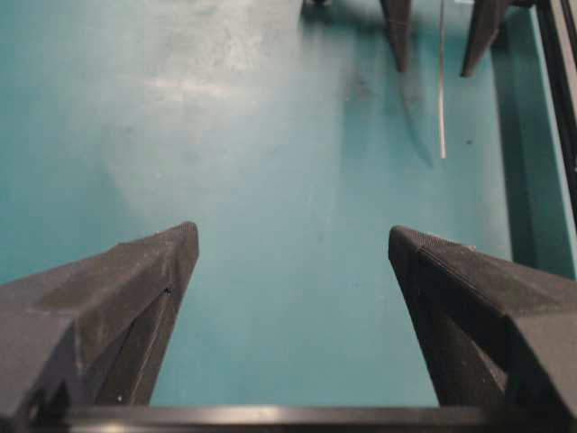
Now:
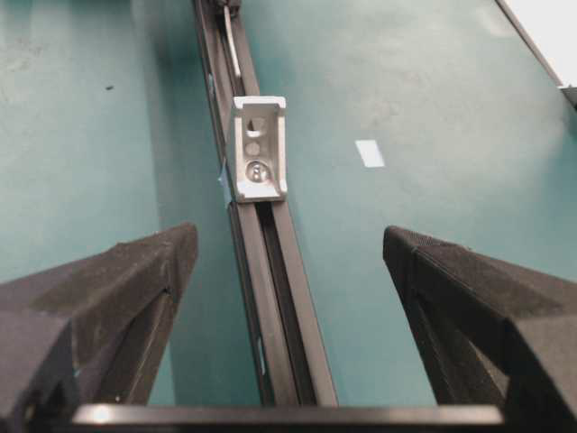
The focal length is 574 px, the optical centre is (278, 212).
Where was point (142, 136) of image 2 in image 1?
[497, 190]
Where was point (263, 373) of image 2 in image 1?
out of view
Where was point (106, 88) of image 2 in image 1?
[466, 142]
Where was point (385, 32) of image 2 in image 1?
out of view
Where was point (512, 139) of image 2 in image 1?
out of view
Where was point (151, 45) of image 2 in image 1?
[502, 108]
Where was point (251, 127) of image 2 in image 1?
out of view
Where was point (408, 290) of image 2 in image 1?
on the gripper
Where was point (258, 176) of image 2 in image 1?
out of view
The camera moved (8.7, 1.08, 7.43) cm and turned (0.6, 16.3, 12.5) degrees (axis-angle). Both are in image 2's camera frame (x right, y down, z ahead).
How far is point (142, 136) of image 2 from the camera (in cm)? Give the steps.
Match in image 1: (497, 190)
Lens distortion: small
Without the rotation = (497, 190) rotated by (-0.6, -16.3, -12.5) degrees = (317, 170)
Parallax in x = 317 − 142 = 175 px
Pixels from centre = 317 − 278 = 39 px
Depth = (focal length × move right − pixels from centre × move ahead) / parallax = (574 × 8.7 − 39 × 7.43) / 175 = (4993.8 − 289.77) / 175 = 4704.03 / 175 = 26.9 cm
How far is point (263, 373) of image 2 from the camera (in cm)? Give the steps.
Match in image 1: out of view, so can't triangulate
Depth ≈ 17.8 cm
